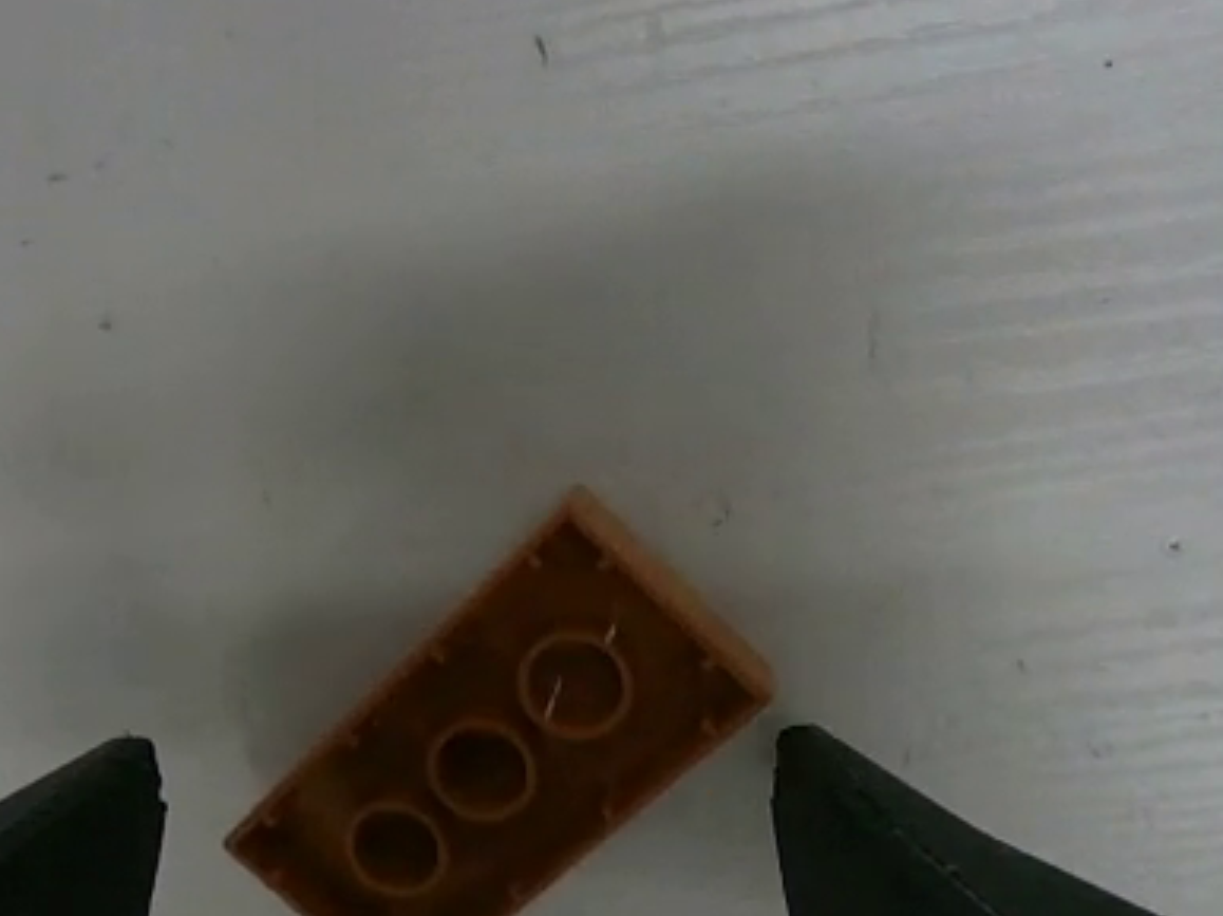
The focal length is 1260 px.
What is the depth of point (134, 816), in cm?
13.7
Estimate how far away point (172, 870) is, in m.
0.174
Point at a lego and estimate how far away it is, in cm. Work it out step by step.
Location: (584, 679)
Endpoints: (405, 663), (589, 847)
Span in the image = √((589 − 405)² + (847 − 663)²) = 260 px
Real span ≈ 3.1 cm
Distance = focal length × real span ÷ span in the image = 1260 × 3.1 ÷ 260 = 15.0 cm
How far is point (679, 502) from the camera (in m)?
0.145
